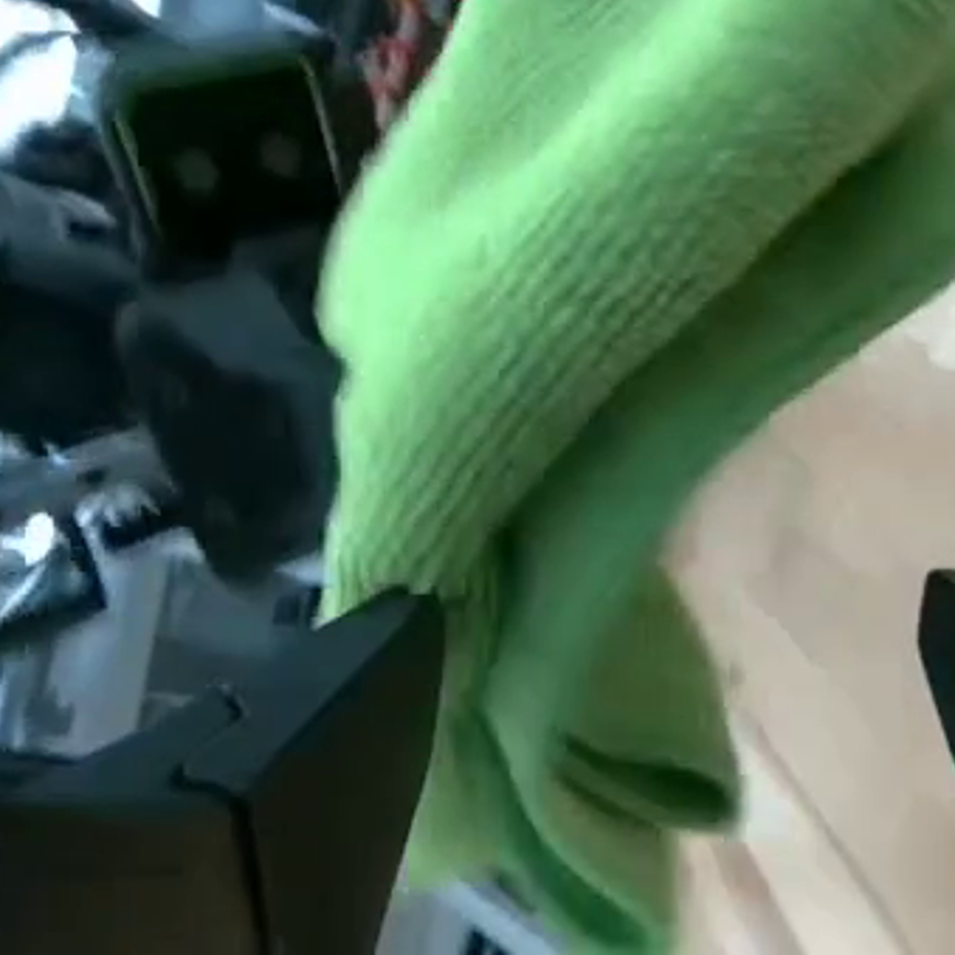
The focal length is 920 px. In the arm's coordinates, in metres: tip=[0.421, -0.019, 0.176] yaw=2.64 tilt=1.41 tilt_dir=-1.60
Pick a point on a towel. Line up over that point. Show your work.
Towel: at (618, 364)
Spot straight below the gripper: right of the image
Error right in the image ≈ 0.019 m, ignoring height (the point only appears left of the landing spot because of the viewpoint)
Error up in the image ≈ 0.017 m
Image right, in the arm's axes = (cos(yaw), sin(yaw)) = (cos(2.64), sin(2.64)) = (-0.877, 0.481)
Image up, in the arm's axes = (-sin(yaw), cos(yaw)) = (-0.481, -0.877)
Move = error right × image right + error up × image up = 0.019 × (-0.877, 0.481) + 0.017 × (-0.481, -0.877) = (-0.025, -0.006) m
New position = tip + move = (0.421, -0.019) + (-0.025, -0.006) = (0.396, -0.025) m
Length of the move = √((-0.025)² + (-0.006)²) = 0.026 m
Already lined up (within 0.02 m)? 0.026 ≥ 0.02, so no
